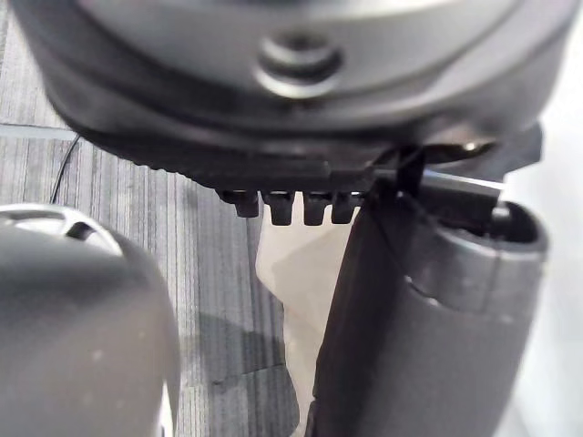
how far is it the surface at (469,175) to the surface at (349,333) 4.4 centimetres.
I'd like to know the distance between the surface at (383,385) and the surface at (248,302). 63.7 centimetres.
Give an estimate of the distance between the surface at (231,323) and the surface at (191,206). 29.0 centimetres.
Tell me the distance between the camera and the surface at (191,206). 63.6 centimetres.
The surface at (231,323) and the surface at (383,385): which one is nearer to the camera? The surface at (383,385).
Please tell me whether the surface at (469,175) or the surface at (83,176) is farther from the camera. The surface at (83,176).
